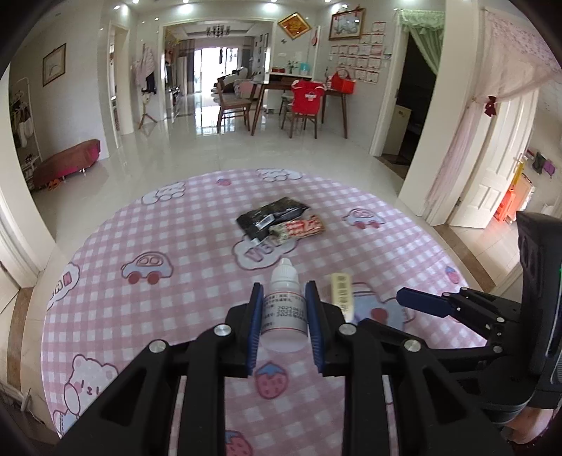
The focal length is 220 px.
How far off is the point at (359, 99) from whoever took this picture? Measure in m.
2.414 m.
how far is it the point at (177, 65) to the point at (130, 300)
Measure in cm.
567.8 cm.
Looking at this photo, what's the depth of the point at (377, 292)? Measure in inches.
8.4 in.
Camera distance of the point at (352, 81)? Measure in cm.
236.8 cm.
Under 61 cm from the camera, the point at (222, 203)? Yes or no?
Yes.
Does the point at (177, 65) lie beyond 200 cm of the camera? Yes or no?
Yes.
